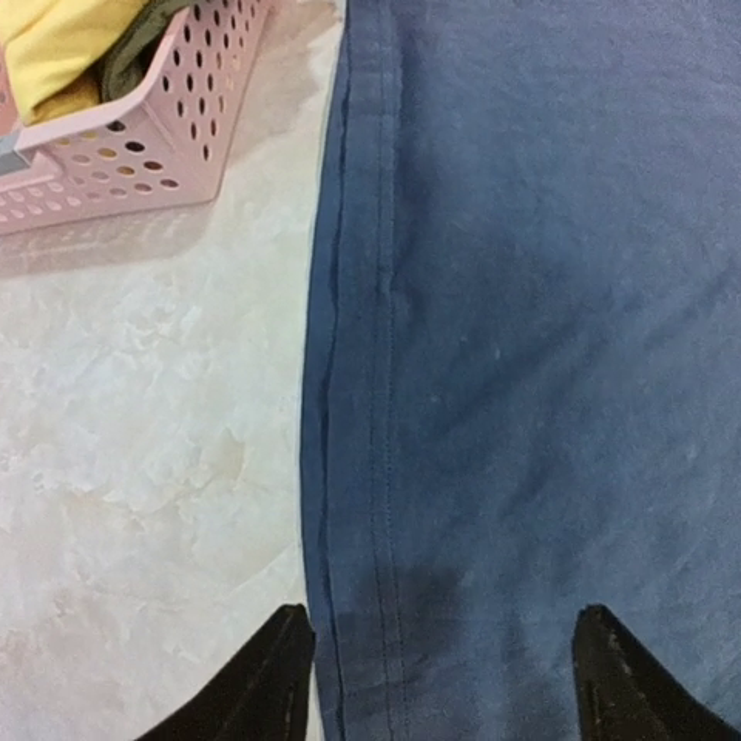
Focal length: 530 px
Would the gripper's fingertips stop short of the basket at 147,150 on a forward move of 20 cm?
Nope
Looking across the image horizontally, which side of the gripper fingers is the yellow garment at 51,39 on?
Left
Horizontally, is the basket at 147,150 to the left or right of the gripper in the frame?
Left
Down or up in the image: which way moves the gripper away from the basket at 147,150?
Down
